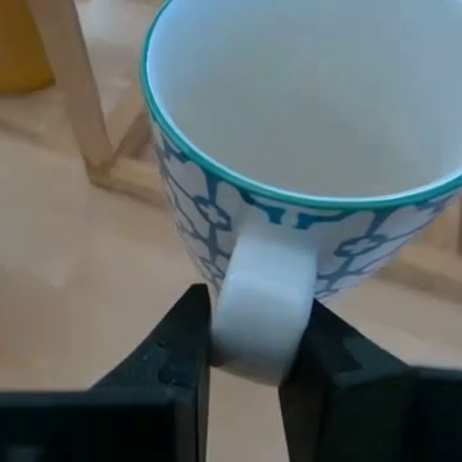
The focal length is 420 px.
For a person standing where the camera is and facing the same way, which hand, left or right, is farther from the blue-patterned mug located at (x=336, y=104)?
left
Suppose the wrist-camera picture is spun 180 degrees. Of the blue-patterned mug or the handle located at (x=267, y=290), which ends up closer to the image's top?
the handle
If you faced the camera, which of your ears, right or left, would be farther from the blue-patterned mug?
right
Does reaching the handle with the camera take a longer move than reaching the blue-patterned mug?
no
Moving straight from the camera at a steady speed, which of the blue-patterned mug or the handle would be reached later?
the blue-patterned mug
